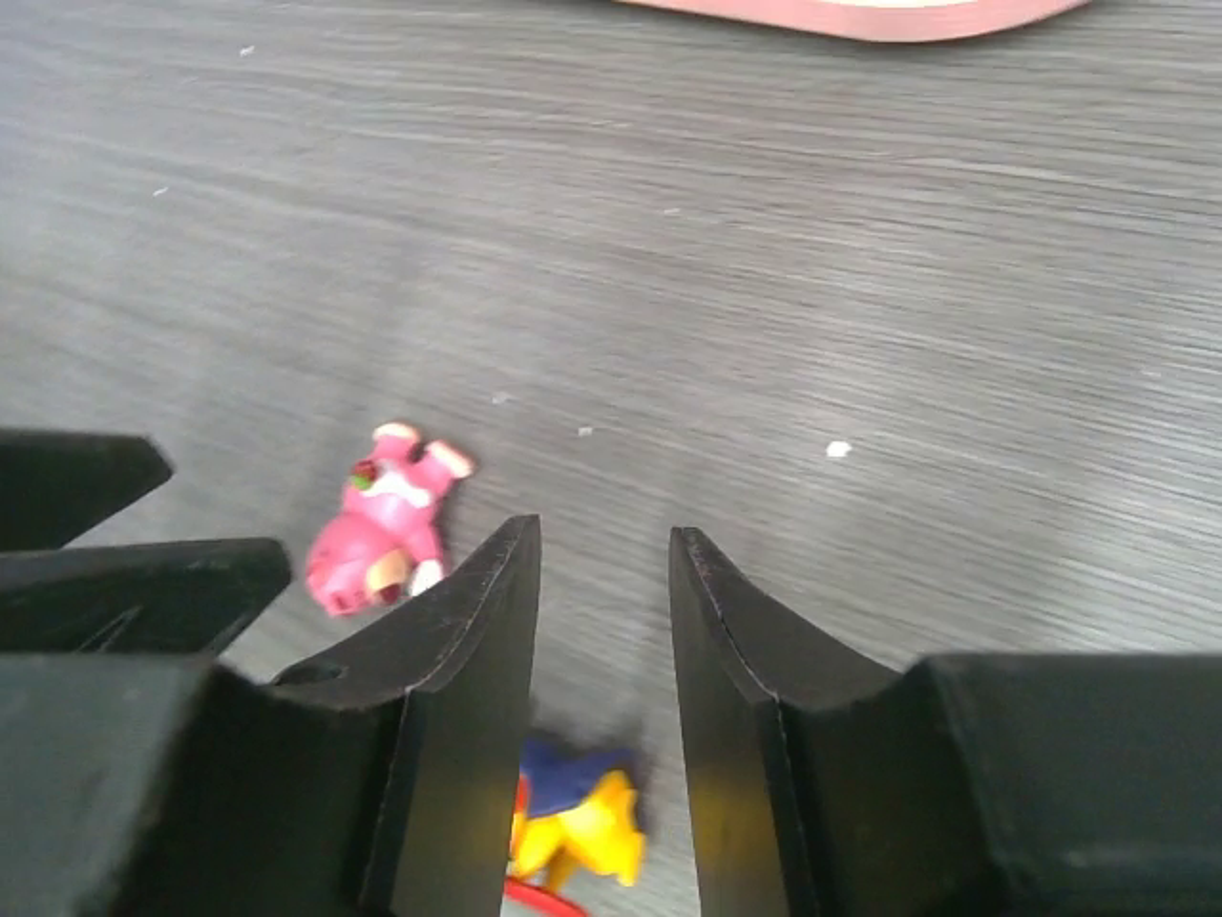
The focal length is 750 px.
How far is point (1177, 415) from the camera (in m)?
0.191
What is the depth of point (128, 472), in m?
0.222
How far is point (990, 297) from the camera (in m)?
0.210
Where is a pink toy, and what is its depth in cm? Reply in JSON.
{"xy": [380, 528], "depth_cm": 23.8}
